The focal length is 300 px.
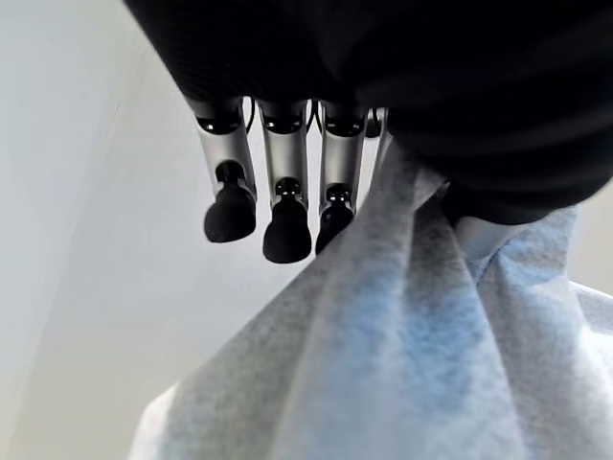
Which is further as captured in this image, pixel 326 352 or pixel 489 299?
pixel 489 299

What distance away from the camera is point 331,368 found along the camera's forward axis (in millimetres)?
51

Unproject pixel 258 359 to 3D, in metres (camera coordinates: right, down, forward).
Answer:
(-0.010, 0.021, 0.057)

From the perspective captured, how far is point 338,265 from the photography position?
0.202 ft

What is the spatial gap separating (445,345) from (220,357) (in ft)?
0.144

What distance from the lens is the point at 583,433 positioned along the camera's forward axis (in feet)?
0.208

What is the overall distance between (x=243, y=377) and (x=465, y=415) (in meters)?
0.039

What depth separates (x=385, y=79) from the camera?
47mm

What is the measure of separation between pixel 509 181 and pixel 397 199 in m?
0.020

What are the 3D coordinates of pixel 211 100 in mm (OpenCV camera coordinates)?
(-24, -35, 71)

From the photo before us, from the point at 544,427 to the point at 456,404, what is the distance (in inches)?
1.06

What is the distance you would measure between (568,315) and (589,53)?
0.198ft

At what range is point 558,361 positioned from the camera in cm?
6.7

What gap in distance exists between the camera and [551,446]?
6.2cm

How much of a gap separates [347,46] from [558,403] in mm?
81

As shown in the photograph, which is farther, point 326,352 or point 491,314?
point 491,314

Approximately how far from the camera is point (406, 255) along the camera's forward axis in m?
0.062

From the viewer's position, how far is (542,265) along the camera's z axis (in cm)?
8.1

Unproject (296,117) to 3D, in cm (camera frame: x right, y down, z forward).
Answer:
(-0.6, -4.5, 10.3)

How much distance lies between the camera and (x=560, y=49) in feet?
0.122
